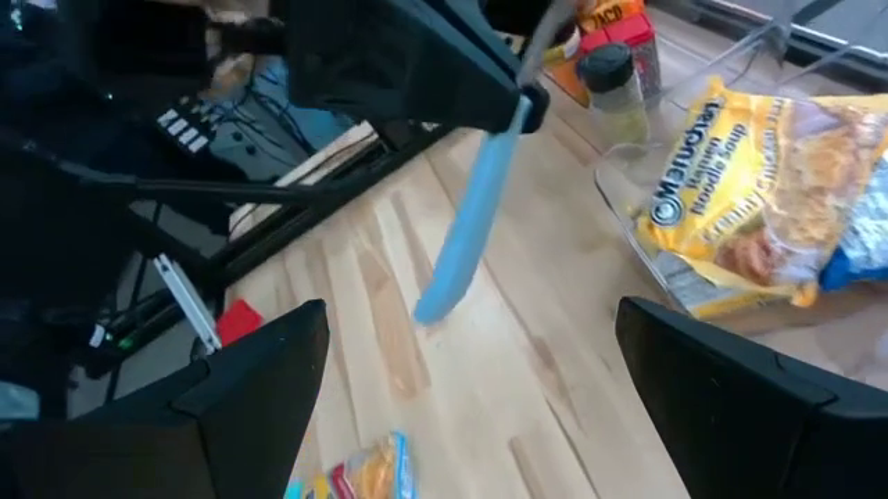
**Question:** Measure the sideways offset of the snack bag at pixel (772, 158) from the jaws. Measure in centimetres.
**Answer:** 20.0 right

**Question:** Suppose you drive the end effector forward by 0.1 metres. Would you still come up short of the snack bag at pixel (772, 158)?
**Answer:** yes

